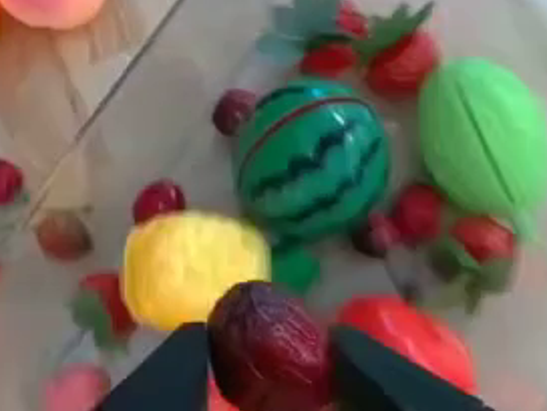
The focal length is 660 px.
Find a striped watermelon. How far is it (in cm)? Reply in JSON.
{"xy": [310, 162], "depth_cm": 23.4}
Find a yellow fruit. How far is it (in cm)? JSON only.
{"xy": [194, 252], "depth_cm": 24.0}
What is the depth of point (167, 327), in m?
0.238
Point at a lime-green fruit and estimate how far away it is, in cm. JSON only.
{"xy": [489, 150], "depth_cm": 25.4}
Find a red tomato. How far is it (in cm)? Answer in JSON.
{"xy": [381, 315], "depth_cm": 23.2}
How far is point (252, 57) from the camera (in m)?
0.310
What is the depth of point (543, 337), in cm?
27.8
